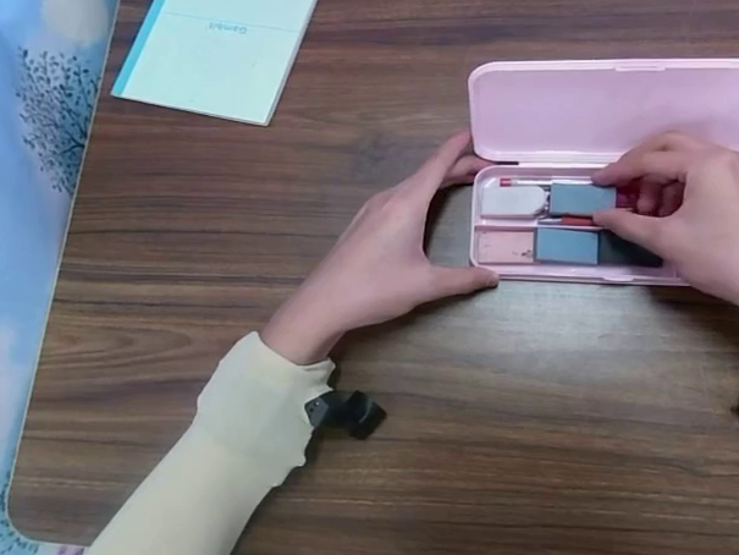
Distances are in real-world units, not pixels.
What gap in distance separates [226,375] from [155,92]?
0.29 meters

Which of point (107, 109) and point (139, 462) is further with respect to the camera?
point (107, 109)

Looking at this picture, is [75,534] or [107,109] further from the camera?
[107,109]

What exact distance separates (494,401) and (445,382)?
0.04m

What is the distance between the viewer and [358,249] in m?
0.37

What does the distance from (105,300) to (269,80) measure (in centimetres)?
22.8

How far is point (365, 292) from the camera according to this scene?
1.199 ft

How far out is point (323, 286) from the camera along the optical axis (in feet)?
1.22

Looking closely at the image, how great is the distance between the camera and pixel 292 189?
47.9 centimetres

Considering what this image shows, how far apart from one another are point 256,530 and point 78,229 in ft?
0.95

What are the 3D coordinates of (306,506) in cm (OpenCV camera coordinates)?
(-4.1, 17.1, 44.0)

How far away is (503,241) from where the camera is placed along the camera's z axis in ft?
1.39

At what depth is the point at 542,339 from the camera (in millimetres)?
421

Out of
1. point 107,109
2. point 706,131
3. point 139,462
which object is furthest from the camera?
point 107,109

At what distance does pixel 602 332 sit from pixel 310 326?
201 millimetres

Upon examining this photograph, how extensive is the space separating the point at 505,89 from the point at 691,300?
8.07 inches

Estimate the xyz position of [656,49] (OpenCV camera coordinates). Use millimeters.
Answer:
(221, -195, 438)

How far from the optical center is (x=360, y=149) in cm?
47.2

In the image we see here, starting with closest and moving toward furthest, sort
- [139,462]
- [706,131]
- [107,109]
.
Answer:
[706,131]
[139,462]
[107,109]

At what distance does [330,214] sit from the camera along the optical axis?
468 millimetres

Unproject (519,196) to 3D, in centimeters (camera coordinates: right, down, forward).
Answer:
(10.7, -6.5, 42.6)

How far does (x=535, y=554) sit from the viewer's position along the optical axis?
402 mm

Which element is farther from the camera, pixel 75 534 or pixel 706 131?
pixel 75 534
